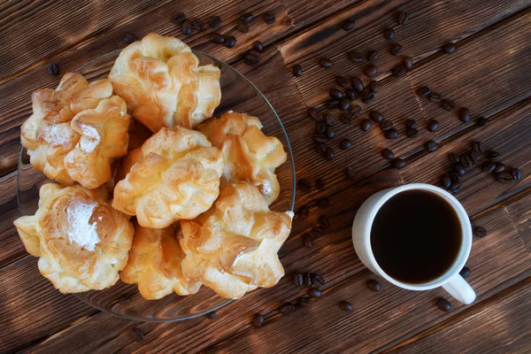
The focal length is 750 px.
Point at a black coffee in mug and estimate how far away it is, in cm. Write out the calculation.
Position in the image: (416, 236)
Endpoints: (402, 281), (429, 191)
Size in the image = √((429 - 402)² + (281 - 191)²) = 94 px
Real size ≈ 7.4 cm
Distance from the camera = focal length · real size / size in the image = 750 · 7.4 / 94 = 59.0 cm
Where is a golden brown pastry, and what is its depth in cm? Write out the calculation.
Position in the image: (76, 238)
Endpoints: (39, 204), (118, 275)
Size in the image = √((118 - 39)² + (275 - 204)²) = 106 px
Real size ≈ 7.1 cm
Distance from the camera = focal length · real size / size in the image = 750 · 7.1 / 106 = 50.2 cm
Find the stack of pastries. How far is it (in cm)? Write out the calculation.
Position in the image: (153, 180)
Endpoints: (34, 100), (283, 270)
Size in the image = √((283 - 34)² + (270 - 100)²) = 301 px
Real size ≈ 20.4 cm
Distance from the camera = focal length · real size / size in the image = 750 · 20.4 / 301 = 50.8 cm
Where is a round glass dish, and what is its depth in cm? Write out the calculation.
Position in the image: (126, 292)
Endpoints: (96, 308), (248, 80)
Size in the image = √((248 - 96)² + (308 - 80)²) = 274 px
Real size ≈ 20.8 cm
Distance from the camera = focal length · real size / size in the image = 750 · 20.8 / 274 = 56.9 cm
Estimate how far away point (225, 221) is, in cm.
49.5
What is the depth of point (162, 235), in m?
0.52
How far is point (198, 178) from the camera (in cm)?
47.8
